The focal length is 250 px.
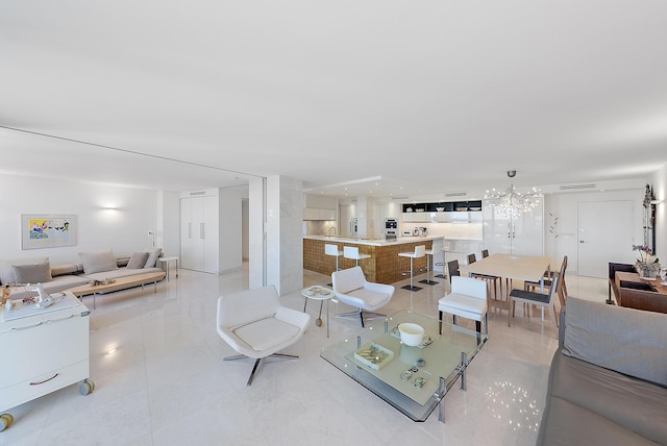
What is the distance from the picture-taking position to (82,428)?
1.81 metres

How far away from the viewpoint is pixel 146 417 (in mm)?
1915

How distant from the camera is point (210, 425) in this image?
6.02ft

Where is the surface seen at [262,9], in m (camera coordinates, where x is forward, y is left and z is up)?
(1.10, 0.32, 0.95)

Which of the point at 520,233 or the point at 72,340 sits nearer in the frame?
the point at 72,340

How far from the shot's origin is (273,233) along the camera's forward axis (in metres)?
5.17

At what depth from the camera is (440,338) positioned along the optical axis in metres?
2.51

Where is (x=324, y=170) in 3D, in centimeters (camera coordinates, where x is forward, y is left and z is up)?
(463, 17, 99)

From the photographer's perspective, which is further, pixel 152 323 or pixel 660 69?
pixel 152 323

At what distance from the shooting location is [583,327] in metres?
2.05

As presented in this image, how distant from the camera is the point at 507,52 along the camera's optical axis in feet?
4.50

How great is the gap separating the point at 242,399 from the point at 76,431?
1.12 meters

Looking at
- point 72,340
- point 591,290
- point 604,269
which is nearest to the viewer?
point 72,340

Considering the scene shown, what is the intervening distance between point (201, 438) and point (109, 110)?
2.70 metres

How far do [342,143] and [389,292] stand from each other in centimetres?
220

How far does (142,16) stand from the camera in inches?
44.4

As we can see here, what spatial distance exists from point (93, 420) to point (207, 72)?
8.84 feet

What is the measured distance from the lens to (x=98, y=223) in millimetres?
6035

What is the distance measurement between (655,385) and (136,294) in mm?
7126

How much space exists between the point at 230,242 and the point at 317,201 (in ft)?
10.4

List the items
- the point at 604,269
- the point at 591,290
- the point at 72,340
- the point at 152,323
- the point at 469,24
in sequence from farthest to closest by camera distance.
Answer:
the point at 604,269, the point at 591,290, the point at 152,323, the point at 72,340, the point at 469,24

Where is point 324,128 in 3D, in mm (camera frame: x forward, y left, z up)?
(2559, 92, 976)
